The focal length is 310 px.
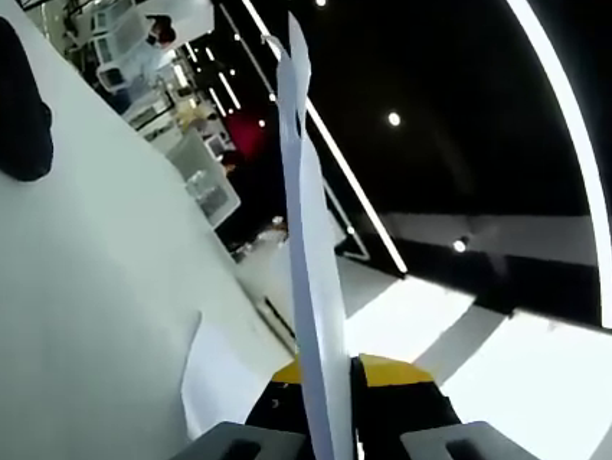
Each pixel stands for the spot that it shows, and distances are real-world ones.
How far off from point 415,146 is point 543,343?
259.2cm

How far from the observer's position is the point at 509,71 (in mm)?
1644

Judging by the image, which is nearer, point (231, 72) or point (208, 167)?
point (208, 167)

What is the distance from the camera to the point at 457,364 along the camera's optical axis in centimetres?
279.7

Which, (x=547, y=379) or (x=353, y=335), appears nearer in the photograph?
(x=547, y=379)

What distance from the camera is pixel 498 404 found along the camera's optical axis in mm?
2007

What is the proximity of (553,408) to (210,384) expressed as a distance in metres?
2.826

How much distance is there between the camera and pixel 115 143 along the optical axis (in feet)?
1.095

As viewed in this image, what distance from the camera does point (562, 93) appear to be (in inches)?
42.71

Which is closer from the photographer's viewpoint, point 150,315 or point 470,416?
point 150,315

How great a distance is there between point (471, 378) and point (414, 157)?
8.294 ft

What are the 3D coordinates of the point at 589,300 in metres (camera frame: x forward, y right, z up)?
(1.869, 2.630, -0.743)

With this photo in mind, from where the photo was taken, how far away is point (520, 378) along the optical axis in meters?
2.082

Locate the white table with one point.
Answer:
[45,341]

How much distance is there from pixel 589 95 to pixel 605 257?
3.685ft

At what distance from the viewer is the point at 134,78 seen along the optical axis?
2.348 metres

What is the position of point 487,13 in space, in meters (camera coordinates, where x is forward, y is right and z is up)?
(1.477, 1.257, 1.558)

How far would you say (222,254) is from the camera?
2.962ft
